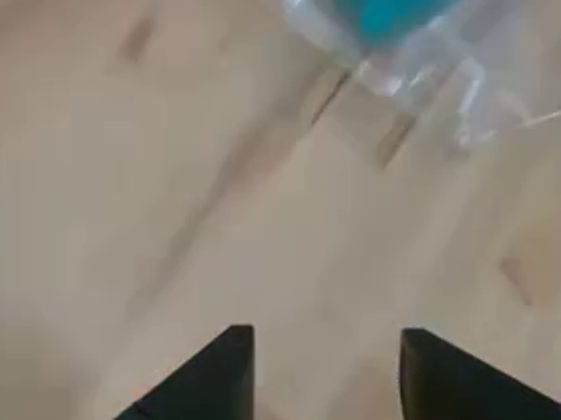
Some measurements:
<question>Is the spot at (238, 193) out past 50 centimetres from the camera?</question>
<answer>No.</answer>
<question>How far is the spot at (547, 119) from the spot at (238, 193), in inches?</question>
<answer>8.5 inches.</answer>
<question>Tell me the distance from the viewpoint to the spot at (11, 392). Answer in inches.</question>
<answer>9.2 inches.</answer>
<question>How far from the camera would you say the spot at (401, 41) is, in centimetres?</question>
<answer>34.9 centimetres.</answer>
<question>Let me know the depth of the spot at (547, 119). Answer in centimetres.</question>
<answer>39.9 centimetres.</answer>
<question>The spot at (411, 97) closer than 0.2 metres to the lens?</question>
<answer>No.</answer>
